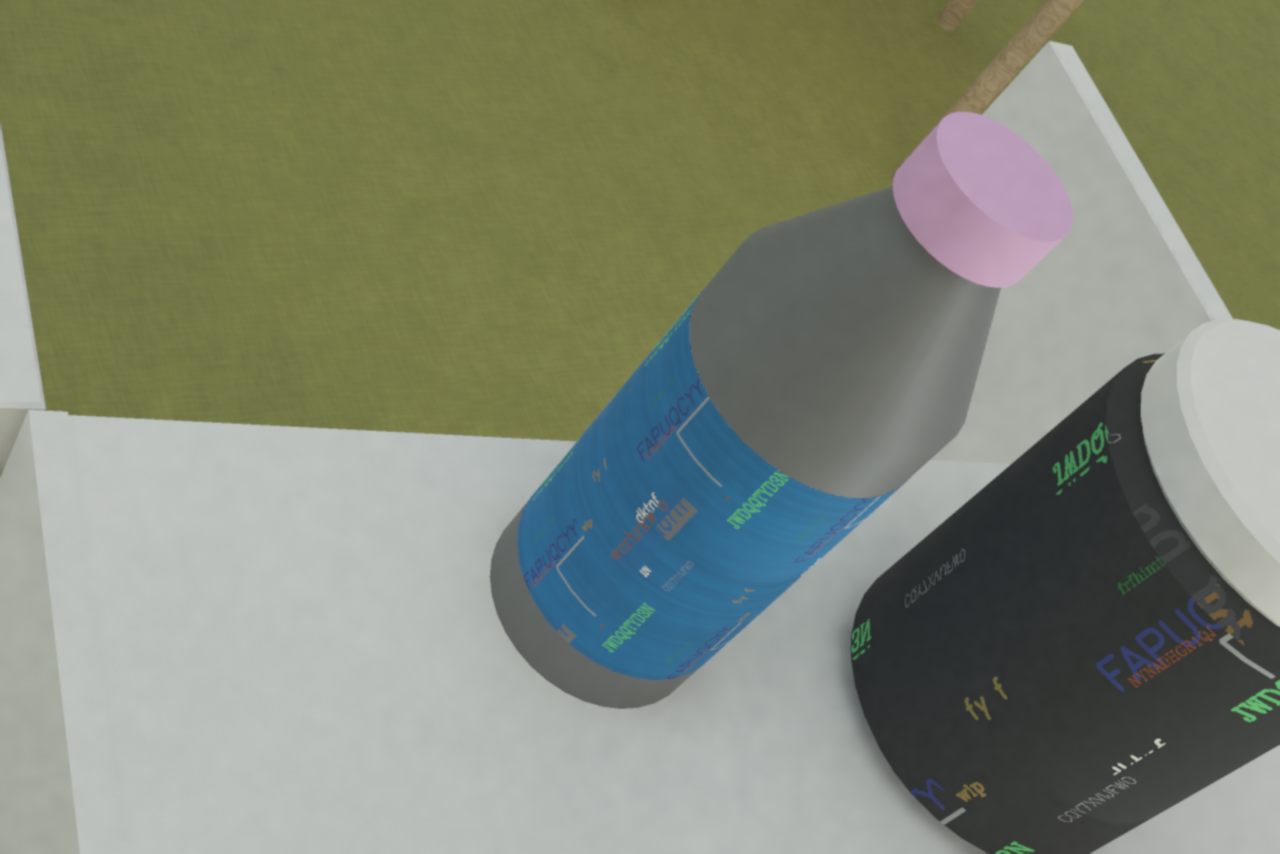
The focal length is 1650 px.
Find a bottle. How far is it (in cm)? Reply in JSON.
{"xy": [773, 418], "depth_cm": 30.7}
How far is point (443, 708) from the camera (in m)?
0.36
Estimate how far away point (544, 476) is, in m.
0.41
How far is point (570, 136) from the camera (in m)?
1.57
